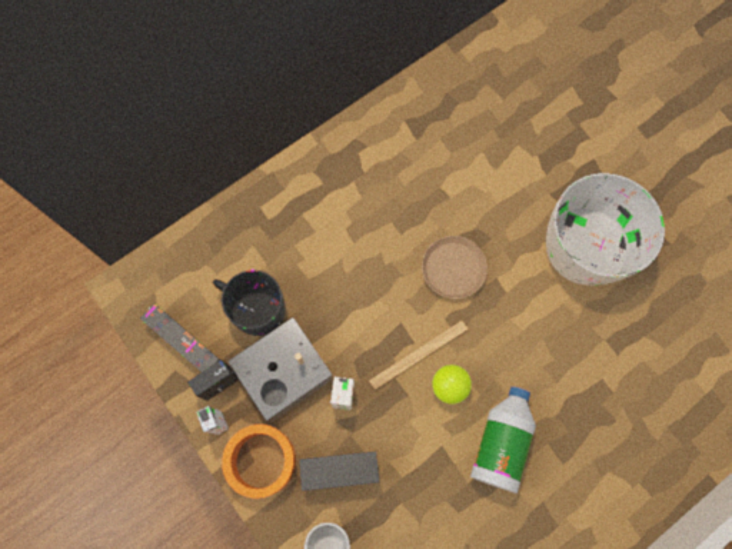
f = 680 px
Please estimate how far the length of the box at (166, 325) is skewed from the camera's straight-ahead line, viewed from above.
around 53 degrees
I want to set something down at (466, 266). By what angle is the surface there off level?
around 0 degrees
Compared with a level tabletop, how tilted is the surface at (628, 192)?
around 86 degrees
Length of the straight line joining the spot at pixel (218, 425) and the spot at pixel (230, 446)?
around 43 mm
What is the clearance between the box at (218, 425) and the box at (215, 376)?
around 24 mm
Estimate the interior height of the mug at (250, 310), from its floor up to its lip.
around 64 mm
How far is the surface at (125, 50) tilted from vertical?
around 0 degrees
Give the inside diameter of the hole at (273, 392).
around 39 mm
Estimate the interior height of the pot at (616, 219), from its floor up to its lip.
around 101 mm
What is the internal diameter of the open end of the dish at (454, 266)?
around 99 mm
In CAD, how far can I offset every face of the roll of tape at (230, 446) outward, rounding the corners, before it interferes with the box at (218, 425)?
around 19 mm
